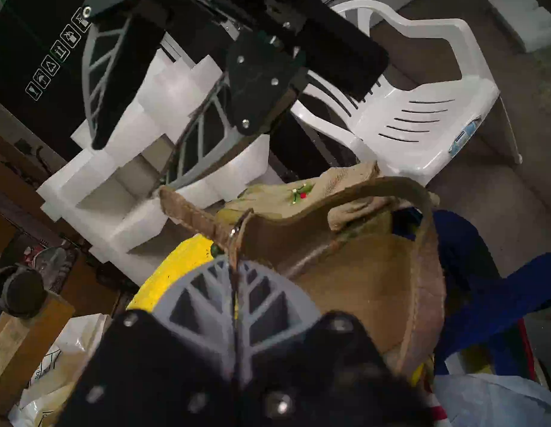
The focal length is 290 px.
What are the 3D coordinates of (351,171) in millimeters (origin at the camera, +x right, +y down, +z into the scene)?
(75, -40, 291)

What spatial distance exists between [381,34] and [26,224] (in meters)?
3.313

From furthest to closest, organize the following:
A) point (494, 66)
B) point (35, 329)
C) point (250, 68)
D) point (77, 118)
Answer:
point (494, 66)
point (77, 118)
point (35, 329)
point (250, 68)

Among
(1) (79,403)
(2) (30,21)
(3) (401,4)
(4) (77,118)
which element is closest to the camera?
(1) (79,403)

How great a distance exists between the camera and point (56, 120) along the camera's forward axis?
3.634 feet

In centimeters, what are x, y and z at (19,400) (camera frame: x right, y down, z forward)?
(-26.1, 20.6, 23.8)

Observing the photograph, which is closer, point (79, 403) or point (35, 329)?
point (79, 403)

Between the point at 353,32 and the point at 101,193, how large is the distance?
1.187 m

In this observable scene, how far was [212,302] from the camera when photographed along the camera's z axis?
0.091 metres

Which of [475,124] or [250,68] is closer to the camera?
[250,68]

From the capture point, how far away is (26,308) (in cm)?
23.4

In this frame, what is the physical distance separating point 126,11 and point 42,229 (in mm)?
2716

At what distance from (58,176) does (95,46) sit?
1.084 meters

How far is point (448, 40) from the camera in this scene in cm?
87.3

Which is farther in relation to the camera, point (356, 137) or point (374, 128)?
point (374, 128)

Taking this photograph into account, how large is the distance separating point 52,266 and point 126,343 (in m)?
1.941

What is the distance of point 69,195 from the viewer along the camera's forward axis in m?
0.928

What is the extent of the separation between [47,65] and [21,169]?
2020mm

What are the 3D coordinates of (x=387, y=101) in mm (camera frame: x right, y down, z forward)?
(442, -426, 1118)

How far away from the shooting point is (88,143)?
1.073 metres

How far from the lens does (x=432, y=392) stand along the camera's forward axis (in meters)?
0.140

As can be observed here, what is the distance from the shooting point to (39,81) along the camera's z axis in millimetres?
980

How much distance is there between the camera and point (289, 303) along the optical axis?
8.7 cm
